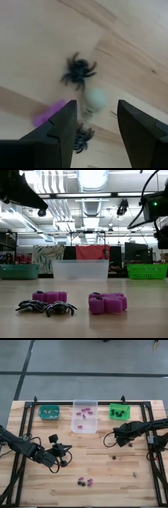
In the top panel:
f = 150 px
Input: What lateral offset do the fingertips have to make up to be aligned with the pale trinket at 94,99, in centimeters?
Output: 0.2 cm left
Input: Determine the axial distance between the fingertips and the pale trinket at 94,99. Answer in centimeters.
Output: around 3.7 cm
